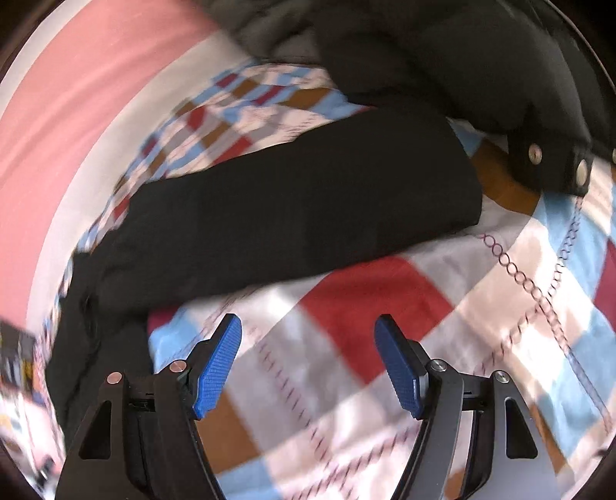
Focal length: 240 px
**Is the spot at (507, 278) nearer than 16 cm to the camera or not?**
yes

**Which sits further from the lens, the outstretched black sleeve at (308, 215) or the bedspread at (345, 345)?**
outstretched black sleeve

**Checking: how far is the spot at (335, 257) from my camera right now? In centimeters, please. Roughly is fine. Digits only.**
14

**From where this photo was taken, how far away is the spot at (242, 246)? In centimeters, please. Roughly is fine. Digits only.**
17

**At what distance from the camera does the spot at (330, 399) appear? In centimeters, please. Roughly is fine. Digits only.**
12

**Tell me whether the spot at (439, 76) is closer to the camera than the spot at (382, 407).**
no

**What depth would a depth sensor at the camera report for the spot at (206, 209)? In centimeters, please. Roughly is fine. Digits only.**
21

